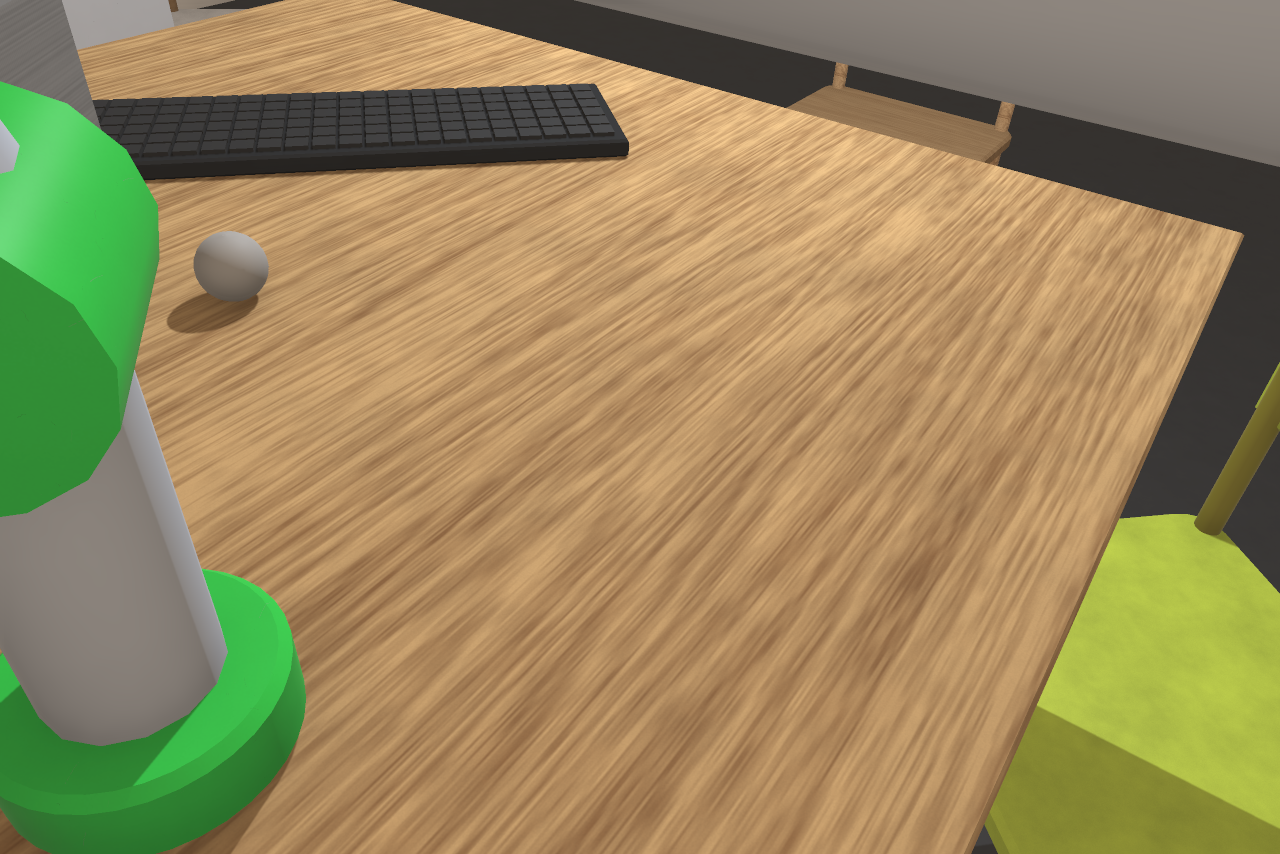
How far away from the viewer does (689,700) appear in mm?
360

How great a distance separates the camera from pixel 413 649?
0.372 metres

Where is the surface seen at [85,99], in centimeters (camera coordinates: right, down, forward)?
(-28.7, -16.9, 50.0)

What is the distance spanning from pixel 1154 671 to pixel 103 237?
0.971 metres

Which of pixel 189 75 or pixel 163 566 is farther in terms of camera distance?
pixel 189 75

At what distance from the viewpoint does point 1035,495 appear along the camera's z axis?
1.510 feet

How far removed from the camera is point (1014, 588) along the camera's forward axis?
1.352 ft

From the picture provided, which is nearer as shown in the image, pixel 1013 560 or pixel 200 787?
pixel 200 787

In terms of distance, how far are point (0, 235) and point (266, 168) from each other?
54.5 cm

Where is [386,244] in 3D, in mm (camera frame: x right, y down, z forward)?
(-164, -118, 626)

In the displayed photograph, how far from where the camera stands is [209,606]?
1.010 feet

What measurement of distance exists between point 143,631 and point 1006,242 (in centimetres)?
58.8

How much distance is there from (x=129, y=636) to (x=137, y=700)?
0.026 metres

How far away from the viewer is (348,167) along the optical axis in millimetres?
710

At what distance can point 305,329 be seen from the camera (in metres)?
0.543

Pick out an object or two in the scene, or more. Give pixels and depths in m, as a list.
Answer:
- ball (230, 266): 0.537 m

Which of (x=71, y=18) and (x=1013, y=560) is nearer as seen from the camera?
(x=1013, y=560)

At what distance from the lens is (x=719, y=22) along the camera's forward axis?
125 millimetres
